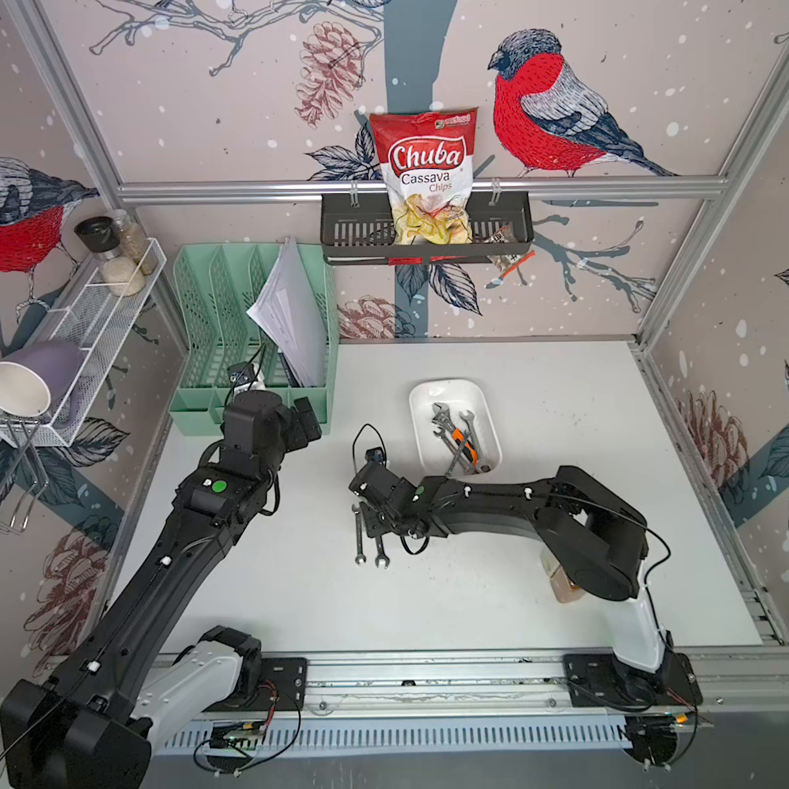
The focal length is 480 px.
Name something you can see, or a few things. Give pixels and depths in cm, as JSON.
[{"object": "small silver wrench", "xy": [359, 559], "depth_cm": 87.7}, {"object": "white plastic storage box", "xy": [457, 431], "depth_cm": 103.9}, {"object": "silver wrench in box", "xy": [457, 451], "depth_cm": 101.4}, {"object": "orange handled adjustable wrench", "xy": [441, 415], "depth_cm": 107.0}]
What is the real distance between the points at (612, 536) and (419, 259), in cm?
60.7
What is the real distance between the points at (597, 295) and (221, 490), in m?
1.031
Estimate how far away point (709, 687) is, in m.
0.746
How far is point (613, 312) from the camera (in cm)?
123.9
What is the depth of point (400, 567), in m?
0.864
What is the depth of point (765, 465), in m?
0.881
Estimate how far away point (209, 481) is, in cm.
53.8
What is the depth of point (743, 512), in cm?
94.5
